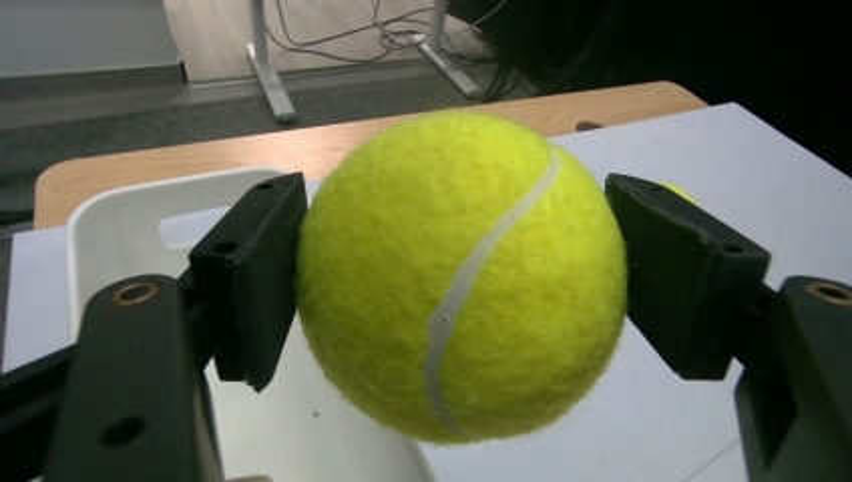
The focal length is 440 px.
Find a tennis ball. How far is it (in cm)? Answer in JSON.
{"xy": [463, 272], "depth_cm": 7.3}
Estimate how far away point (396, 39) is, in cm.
217.8
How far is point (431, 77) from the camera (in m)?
1.989
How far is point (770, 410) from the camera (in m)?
0.069
